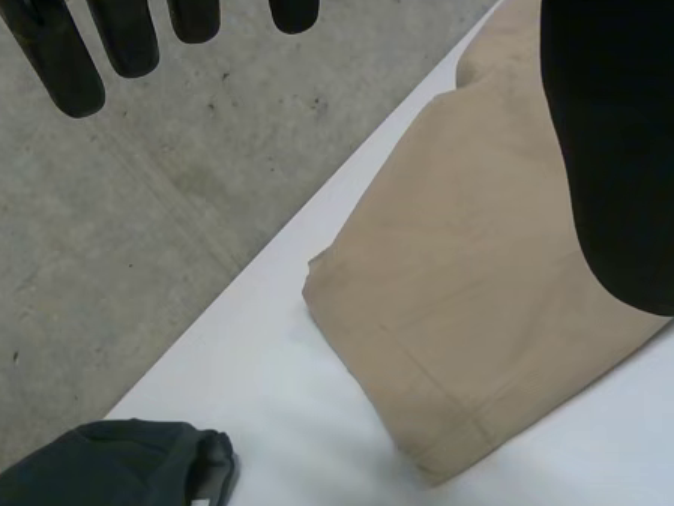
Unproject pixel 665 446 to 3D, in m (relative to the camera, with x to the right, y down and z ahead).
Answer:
(0.112, 0.066, 0.209)

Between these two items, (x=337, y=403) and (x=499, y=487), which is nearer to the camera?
(x=499, y=487)

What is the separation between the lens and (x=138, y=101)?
57.9 centimetres

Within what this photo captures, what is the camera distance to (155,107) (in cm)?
58.8

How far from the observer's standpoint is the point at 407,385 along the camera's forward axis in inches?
11.93

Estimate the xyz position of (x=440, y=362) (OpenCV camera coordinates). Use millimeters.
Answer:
(51, 54, 300)

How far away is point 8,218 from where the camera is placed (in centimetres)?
51.2

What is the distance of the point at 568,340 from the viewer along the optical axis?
26.6 cm

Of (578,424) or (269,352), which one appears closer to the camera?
(578,424)

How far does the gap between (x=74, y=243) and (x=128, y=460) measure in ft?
0.811

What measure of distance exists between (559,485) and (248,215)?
47.9cm

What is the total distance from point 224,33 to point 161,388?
379 mm

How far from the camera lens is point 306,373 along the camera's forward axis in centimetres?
38.1

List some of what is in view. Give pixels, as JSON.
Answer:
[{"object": "shorts", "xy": [482, 319]}]

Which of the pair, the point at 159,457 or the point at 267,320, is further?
the point at 267,320

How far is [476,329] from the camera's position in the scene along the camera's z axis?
301mm

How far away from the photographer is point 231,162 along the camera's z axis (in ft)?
2.085

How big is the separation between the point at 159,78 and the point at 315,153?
199 mm
